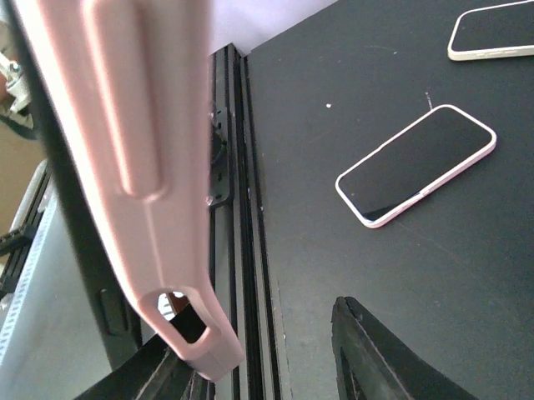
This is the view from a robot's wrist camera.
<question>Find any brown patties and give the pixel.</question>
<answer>not in frame</answer>
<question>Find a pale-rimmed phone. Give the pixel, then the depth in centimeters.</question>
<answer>[492, 33], 37.2cm</answer>
